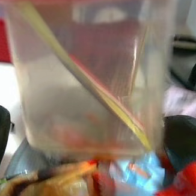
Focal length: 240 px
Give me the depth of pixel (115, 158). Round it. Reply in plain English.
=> Pixel (115, 158) sits about 10 cm away.
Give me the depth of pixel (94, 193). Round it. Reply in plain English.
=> Pixel (94, 193) sits about 9 cm away.
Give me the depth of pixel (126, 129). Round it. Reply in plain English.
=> Pixel (126, 129) sits about 9 cm away.
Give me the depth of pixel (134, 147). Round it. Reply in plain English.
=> Pixel (134, 147) sits about 10 cm away.
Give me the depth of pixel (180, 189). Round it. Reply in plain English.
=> Pixel (180, 189) sits about 8 cm away.
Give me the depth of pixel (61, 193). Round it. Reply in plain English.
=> Pixel (61, 193) sits about 8 cm away.
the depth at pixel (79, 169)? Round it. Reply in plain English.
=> Around 9 cm.
